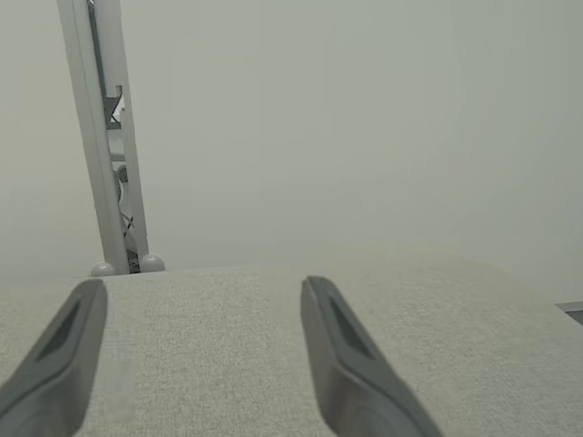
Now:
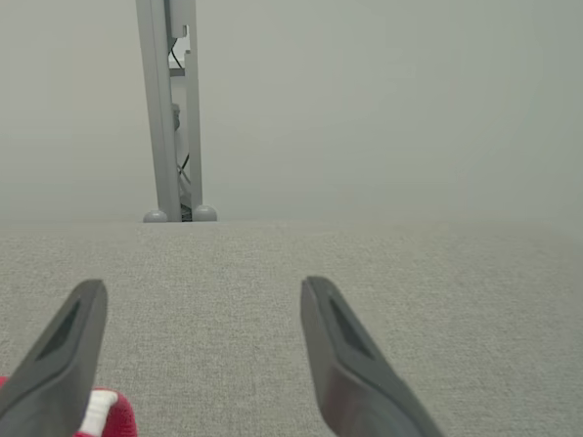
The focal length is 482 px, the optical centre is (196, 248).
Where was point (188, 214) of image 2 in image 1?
[136, 265]
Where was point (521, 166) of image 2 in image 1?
[447, 198]
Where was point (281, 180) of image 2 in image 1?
[223, 225]
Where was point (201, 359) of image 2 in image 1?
[127, 415]
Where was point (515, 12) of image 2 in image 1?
[423, 59]
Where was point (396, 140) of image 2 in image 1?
[329, 181]
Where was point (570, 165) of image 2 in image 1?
[492, 195]
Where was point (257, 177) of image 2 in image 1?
[201, 223]
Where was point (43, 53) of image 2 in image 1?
out of view
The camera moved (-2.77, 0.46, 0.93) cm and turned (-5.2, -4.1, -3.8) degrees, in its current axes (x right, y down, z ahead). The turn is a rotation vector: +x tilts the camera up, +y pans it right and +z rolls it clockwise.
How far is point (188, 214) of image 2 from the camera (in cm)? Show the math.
In image 1: (136, 265)
Lens distortion: small
Without the rotation = (136, 265) rotated by (5.2, 4.1, 3.8) degrees = (171, 218)
Disparity in x = 171 − 188 = -17 px
Pixels from centre = 171 − 196 = -25 px
Depth = (focal length × move right − pixels from centre × move ahead) / disparity = (482 × (-2.77) − (-25) × 0.93) / (-17) = (-1335.14 − (-23.25)) / (-17) = -1311.89 / (-17) = 77.2 cm
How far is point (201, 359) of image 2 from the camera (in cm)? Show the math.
In image 1: (127, 415)
Lens distortion: small
Without the rotation = (127, 415) rotated by (5.2, 4.1, 3.8) degrees = (154, 363)
Disparity in x = 154 − 201 = -47 px
Pixels from centre = 154 − 196 = -42 px
Depth = (focal length × move right − pixels from centre × move ahead) / disparity = (482 × (-2.77) − (-42) × 0.93) / (-47) = (-1335.14 − (-39.06)) / (-47) = -1296.08 / (-47) = 27.6 cm
